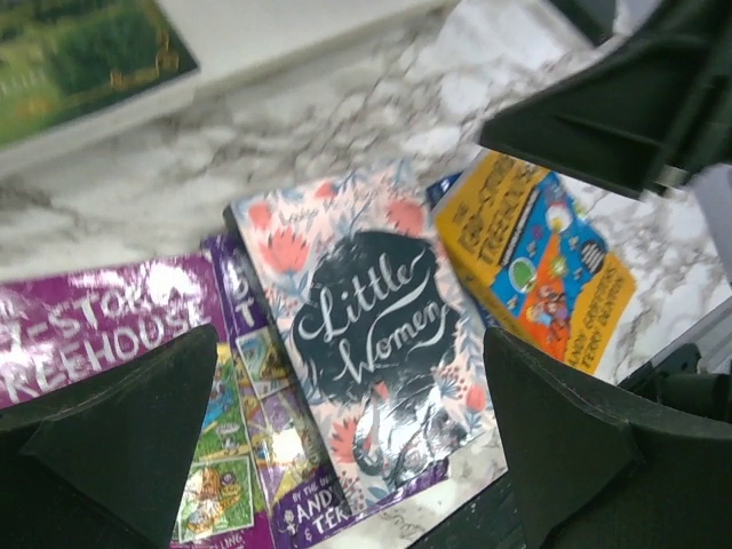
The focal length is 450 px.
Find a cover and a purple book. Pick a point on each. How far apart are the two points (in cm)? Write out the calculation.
Cover: at (380, 332), depth ≈ 28.8 cm
Purple book: at (303, 494), depth ≈ 27.0 cm
Offset in the image plane ≈ 10.7 cm
Depth offset = 28.8 - 27.0 = 1.8 cm
Distance = √(offset in the image plane² + depth offset²) = √(10.7² + 1.8²) = 10.9 cm
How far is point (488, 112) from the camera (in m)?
0.452
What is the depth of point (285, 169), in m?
0.329
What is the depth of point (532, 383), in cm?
10.5
